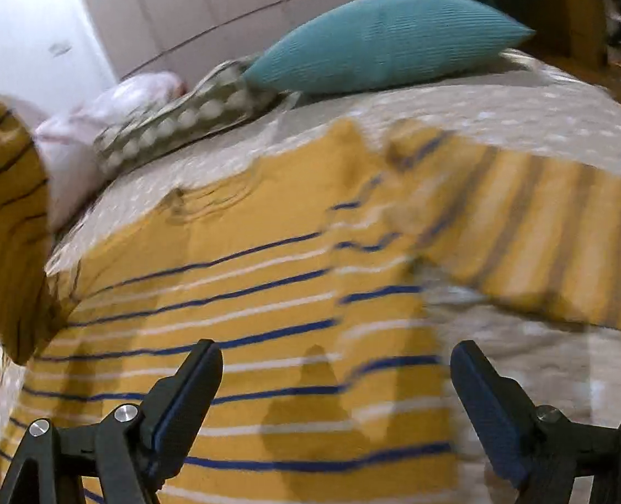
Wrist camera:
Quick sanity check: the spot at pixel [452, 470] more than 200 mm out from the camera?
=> no
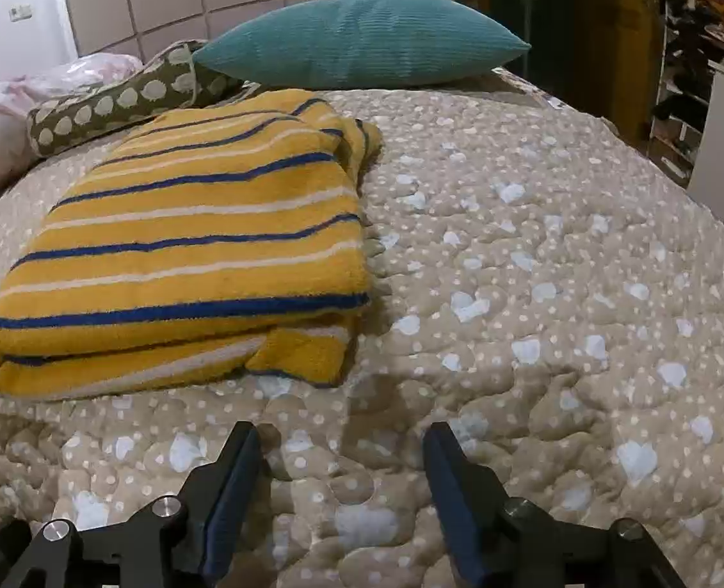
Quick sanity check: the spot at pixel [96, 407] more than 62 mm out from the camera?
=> yes
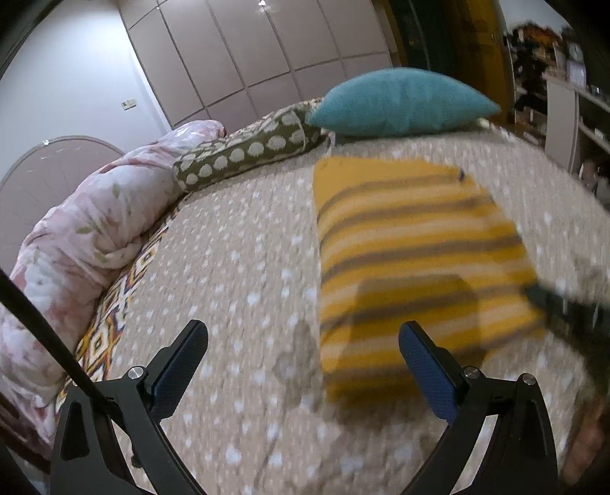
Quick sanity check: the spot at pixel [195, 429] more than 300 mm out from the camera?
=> no
